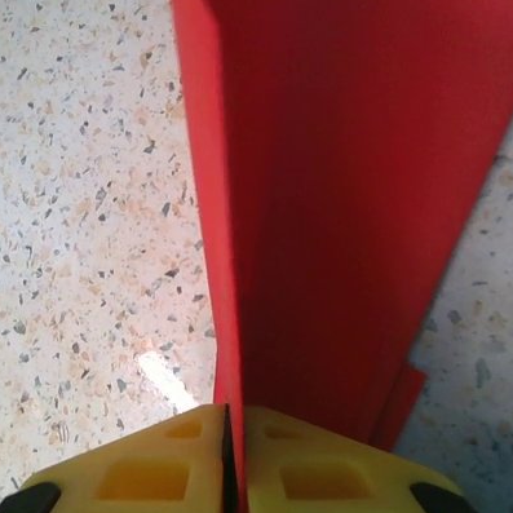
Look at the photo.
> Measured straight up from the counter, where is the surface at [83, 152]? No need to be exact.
around 0 mm
